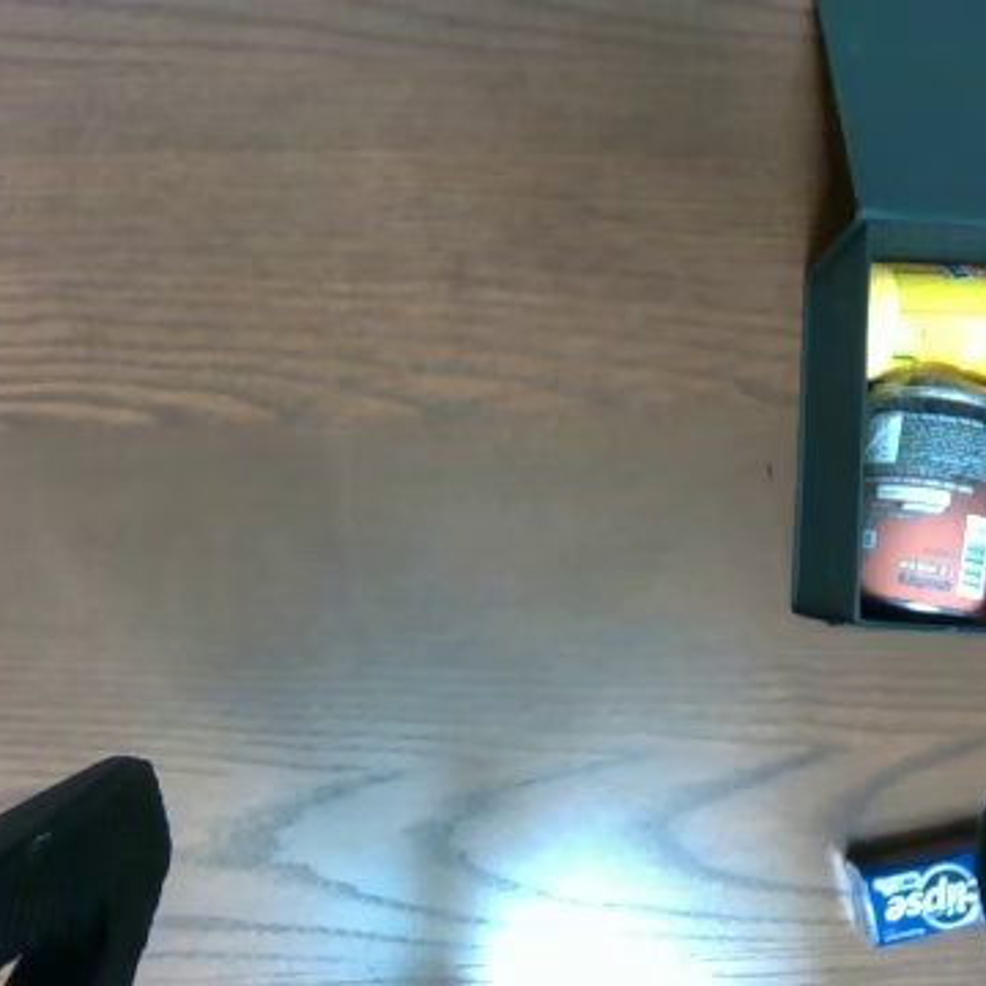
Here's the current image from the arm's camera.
<question>How far do the arm's fingertips sit from the can near (938, 414) (inches)? Format: JSON</question>
<answer>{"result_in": 14.1}</answer>
